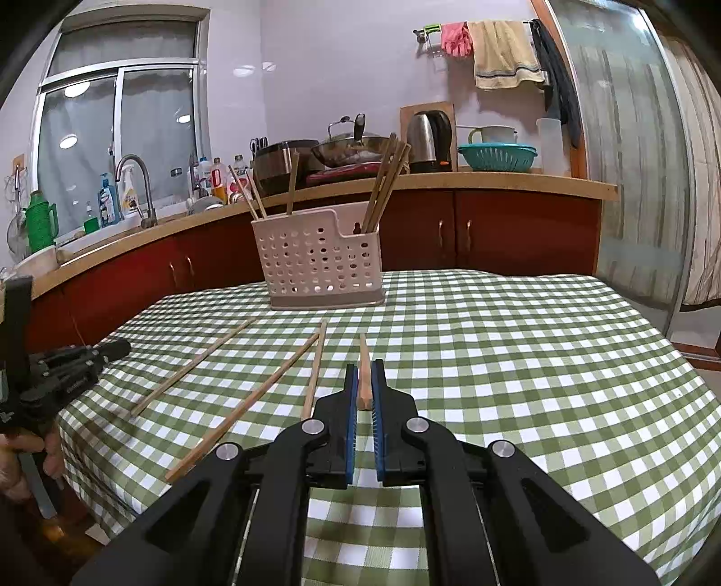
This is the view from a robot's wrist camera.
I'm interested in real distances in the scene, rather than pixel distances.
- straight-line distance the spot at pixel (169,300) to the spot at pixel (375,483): 654 millimetres.
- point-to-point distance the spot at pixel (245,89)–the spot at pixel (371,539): 2072 millimetres.
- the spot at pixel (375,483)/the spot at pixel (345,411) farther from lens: The spot at pixel (375,483).
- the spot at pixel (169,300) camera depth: 569 millimetres.
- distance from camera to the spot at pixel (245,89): 1280 millimetres.
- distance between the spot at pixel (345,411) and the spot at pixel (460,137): 1222 millimetres.
